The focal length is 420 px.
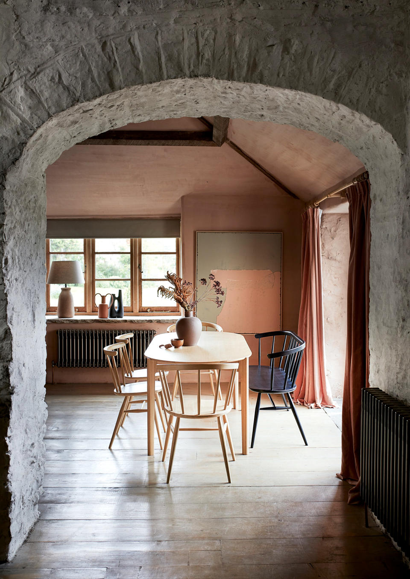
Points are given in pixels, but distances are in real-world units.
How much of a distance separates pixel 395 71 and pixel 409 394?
1541 mm

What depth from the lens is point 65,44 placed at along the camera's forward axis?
193cm

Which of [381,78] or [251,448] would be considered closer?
[381,78]

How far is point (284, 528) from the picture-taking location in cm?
230

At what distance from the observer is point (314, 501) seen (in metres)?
2.57

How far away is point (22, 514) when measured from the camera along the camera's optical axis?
85.7 inches

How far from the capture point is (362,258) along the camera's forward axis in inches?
109

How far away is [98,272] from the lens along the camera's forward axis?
18.3ft

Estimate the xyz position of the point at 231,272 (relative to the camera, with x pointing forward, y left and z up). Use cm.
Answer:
(512, -32, 20)

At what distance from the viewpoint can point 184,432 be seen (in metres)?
3.71

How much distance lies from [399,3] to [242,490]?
2.82 meters

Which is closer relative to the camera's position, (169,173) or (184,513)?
(184,513)

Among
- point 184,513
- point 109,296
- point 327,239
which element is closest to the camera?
point 184,513

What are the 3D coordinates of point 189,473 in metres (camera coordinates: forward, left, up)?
(2.93, 0.11, -1.29)

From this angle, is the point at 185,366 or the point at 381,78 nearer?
the point at 381,78

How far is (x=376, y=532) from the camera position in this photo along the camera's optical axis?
229 cm

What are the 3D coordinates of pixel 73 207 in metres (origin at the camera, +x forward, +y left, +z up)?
(5.29, 1.66, 1.03)

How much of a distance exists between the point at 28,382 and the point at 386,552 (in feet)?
6.66

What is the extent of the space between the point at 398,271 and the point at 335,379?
2.74 metres

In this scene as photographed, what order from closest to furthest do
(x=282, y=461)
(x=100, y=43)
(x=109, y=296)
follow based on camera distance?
1. (x=100, y=43)
2. (x=282, y=461)
3. (x=109, y=296)

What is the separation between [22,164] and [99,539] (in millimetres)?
1961

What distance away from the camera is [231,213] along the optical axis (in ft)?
16.8

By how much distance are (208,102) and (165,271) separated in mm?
3441
